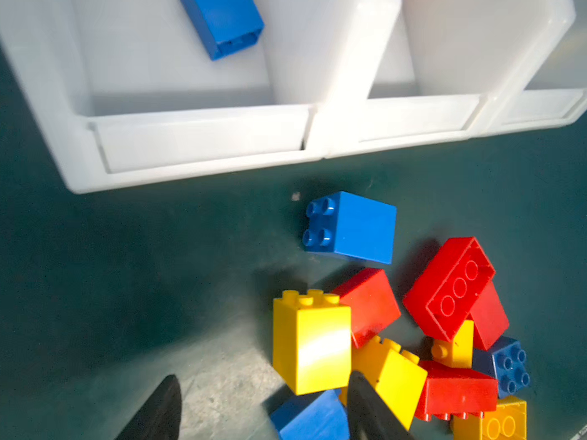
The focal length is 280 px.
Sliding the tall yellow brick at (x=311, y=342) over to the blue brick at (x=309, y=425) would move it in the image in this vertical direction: down.
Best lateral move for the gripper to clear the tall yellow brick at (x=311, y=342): left.
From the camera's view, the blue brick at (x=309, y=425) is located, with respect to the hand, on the right.
